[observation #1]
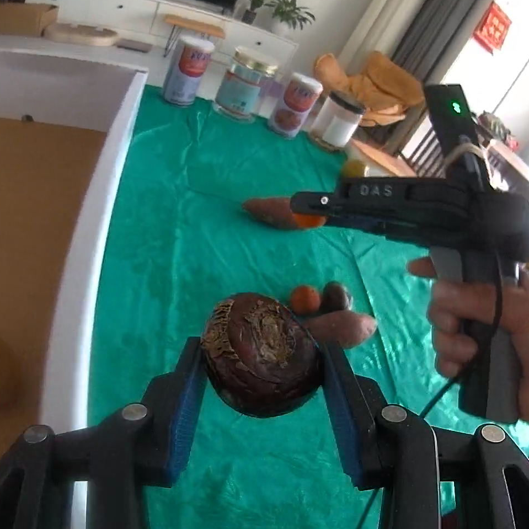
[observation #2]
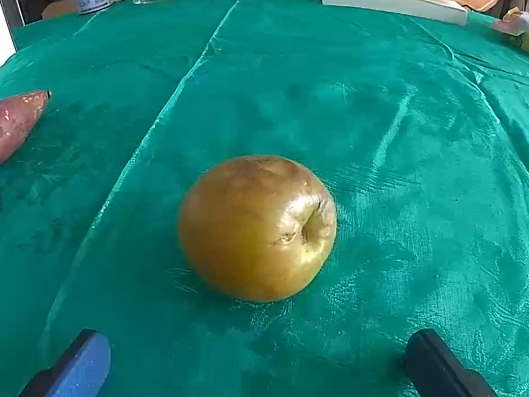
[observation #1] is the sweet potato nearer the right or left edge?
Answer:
right
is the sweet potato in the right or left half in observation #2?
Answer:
left
